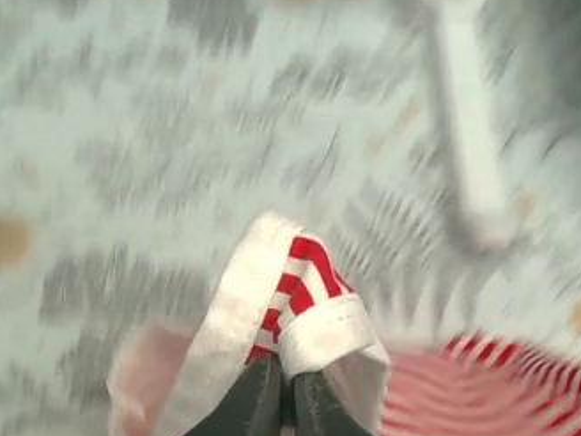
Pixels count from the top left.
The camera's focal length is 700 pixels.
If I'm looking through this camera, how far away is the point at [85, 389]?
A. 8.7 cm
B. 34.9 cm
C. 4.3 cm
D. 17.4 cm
B.
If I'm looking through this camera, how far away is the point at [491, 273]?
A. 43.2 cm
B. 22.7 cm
A.
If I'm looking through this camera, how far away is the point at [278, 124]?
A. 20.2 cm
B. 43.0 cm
B.
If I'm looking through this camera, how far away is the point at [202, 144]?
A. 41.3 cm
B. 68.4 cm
A.
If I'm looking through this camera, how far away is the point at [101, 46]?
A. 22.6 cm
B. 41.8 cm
B.
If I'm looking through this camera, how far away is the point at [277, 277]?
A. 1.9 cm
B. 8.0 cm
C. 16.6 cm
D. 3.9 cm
C.
